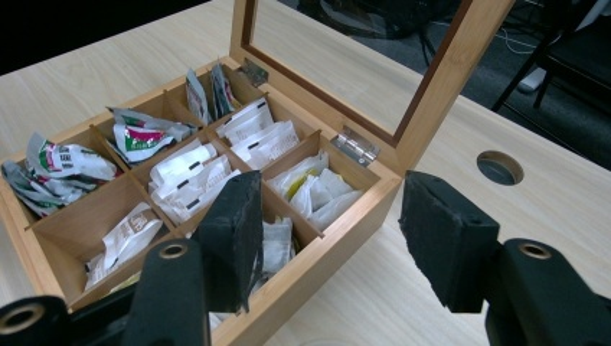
Query: Now find how far the spot at pixel [493, 95] is from the spot at pixel [479, 41]. Use inches.
Result: 58.1 inches
Query: Roughly how far is the spot at pixel [569, 121] from the spot at pixel [571, 162] in the actual scene in inches?
Result: 51.0 inches
Query: dist the spot at pixel [454, 273] to the spot at pixel [117, 188] in inches?
Result: 9.6 inches
Query: 4 inches — is the spot at pixel [479, 41] closer than that to the camera? Reply YES or NO.
Result: NO
Query: how far away is the spot at pixel [454, 273] from the camera in this shot
Use inches.
Result: 2.7 inches
Query: Is the spot at pixel [569, 121] nearer the camera than the spot at pixel [77, 52], or is it the reverse?
Result: the spot at pixel [77, 52]
